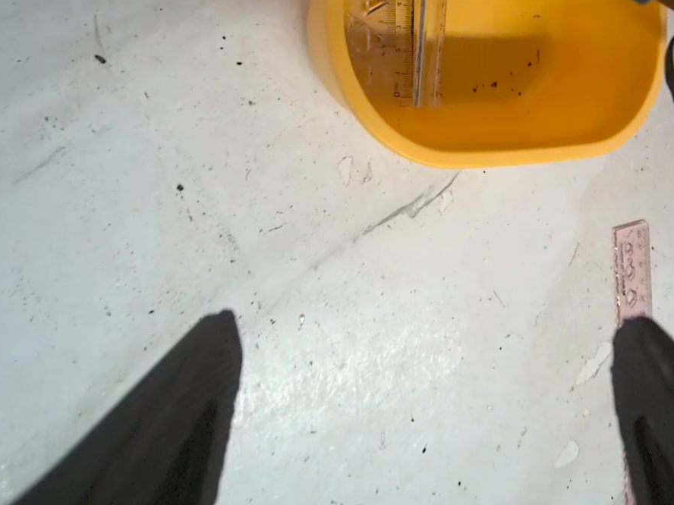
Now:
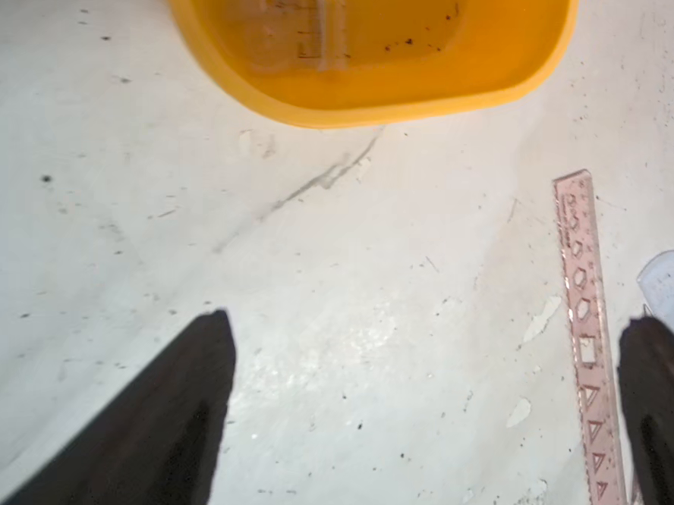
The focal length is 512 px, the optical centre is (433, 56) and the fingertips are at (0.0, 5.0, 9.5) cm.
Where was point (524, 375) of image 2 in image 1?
[574, 417]
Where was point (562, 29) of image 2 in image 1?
[647, 89]
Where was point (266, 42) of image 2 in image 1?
[368, 79]
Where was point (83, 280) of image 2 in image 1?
[201, 283]
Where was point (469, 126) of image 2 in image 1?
[540, 169]
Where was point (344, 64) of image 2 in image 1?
[436, 101]
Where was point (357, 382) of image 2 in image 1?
[424, 406]
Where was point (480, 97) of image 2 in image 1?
[558, 150]
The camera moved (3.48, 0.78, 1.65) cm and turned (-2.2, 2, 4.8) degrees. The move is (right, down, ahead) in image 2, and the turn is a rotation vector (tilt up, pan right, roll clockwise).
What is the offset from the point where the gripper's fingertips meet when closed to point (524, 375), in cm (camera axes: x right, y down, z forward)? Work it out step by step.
In image 1: (574, 417)
Lens distortion: small
With the camera's turn undone = (574, 417) rotated by (2.2, -2, -4.8) degrees = (579, 373)
Disparity in x = 579 - 524 = 55 px
Pixels from centre = 579 - 433 = 146 px
Depth = (focal length * move right - pixels from centre * move ahead) / disparity = (512 * 3.48 - 146 * 1.65) / 55 = (1781.76 - 240.9) / 55 = 1540.86 / 55 = 28.0 cm
Right of the camera: about 5.0 cm
Down from the camera: about 16.4 cm
From the fingertips = (right, down, depth) - fingertips = (5.0, 16.4, 28.0) - (0.0, 5.0, 9.5) = (5.0, 11.4, 18.5) cm
If I closed now, would that point be between the fingertips? no
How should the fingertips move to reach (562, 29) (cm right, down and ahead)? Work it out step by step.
In image 1: (647, 89)
Lens distortion: small
With the camera's turn undone = (647, 89) rotated by (2.2, -2, -4.8) degrees = (627, 52)
Disparity in x = 627 - 562 = 65 px
Pixels from centre = 627 - 433 = 194 px
Depth = (focal length * move right - pixels from centre * move ahead) / disparity = (512 * 3.48 - 194 * 1.65) / 65 = (1781.76 - 320.1) / 65 = 1461.66 / 65 = 22.5 cm
Right of the camera = (x - centre x) * depth / focal length = (562 - 433) * 22.5 / 512 = 5.7 cm
Down from the camera = (y - centre y) * depth / focal length = (29 - 56) * 22.5 / 512 = -1.2 cm
From the fingertips = (right, down, depth) - fingertips = (5.7, -1.2, 22.5) - (0.0, 5.0, 9.5) = (5.7, -6.2, 13.0) cm
If I closed now, would that point be between the fingertips? no
